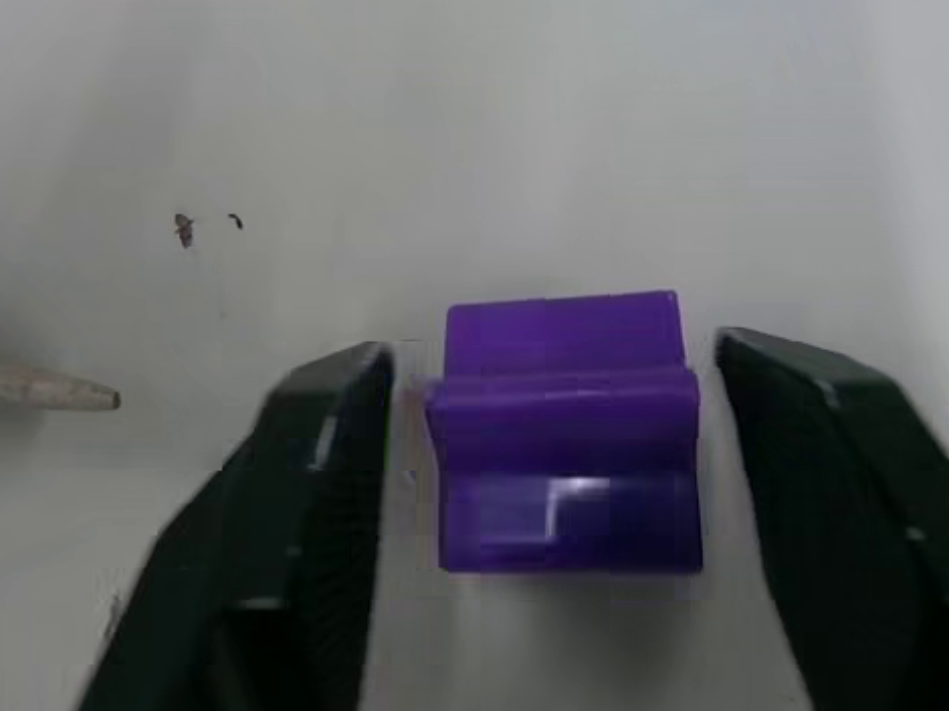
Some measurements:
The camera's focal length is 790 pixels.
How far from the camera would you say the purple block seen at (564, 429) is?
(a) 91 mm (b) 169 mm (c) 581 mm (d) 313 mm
a
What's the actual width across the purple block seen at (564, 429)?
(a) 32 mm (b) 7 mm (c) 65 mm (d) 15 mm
a
